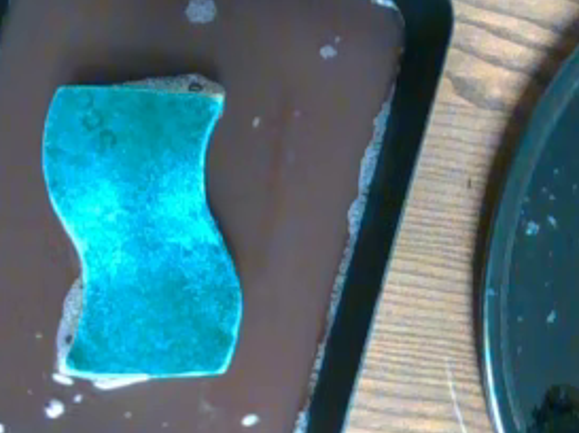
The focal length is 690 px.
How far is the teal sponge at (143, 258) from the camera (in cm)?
27.3
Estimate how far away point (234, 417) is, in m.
0.303
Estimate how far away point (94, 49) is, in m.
0.298
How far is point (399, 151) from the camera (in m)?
0.305
